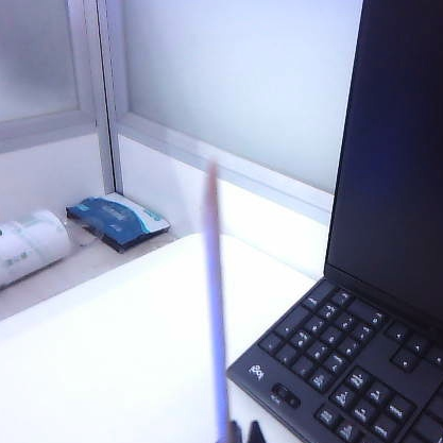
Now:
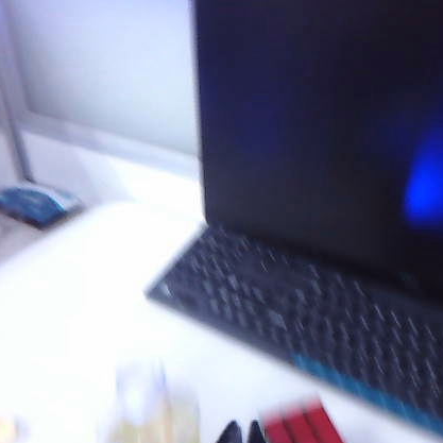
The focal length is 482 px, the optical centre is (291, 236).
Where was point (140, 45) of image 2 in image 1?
[274, 37]
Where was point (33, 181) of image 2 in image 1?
[121, 193]
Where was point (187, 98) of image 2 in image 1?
[323, 110]
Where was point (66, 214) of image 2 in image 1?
[151, 238]
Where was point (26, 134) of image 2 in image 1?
[121, 137]
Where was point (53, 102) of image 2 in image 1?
[157, 104]
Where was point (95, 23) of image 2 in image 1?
[221, 8]
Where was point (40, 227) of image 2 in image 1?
[120, 250]
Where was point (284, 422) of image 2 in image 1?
out of view
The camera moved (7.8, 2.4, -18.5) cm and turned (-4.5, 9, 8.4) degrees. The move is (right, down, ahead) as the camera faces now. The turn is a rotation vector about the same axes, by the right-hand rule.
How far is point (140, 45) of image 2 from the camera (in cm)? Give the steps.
Match in image 1: (274, 37)
Lens distortion: small
Without the rotation = (274, 37) rotated by (4.5, -9, -8.4) degrees = (161, -3)
Parallax in y = -3 − 45 = -48 px
Pixels from centre = -3 − 236 = -239 px
Depth = (focal length × move down − pixels from centre × move ahead) ÷ parallax = (482 × 2.4 − (-239) × (-18.5)) ÷ (-48) = (1156.8 − 4421.5) ÷ (-48) = -3264.7 ÷ (-48) = 68.0 cm
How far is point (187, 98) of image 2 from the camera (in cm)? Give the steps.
Match in image 1: (323, 110)
Lens distortion: small
Without the rotation = (323, 110) rotated by (4.5, -9, -8.4) degrees = (225, 70)
Parallax in x = 225 − 187 = 38 px
Pixels from centre = 225 − 291 = -66 px
Depth = (focal length × move right − pixels from centre × move ahead) ÷ parallax = (482 × 7.8 − (-66) × (-18.5)) ÷ 38 = (3759.6 − 1221) ÷ 38 = 2538.6 ÷ 38 = 66.8 cm
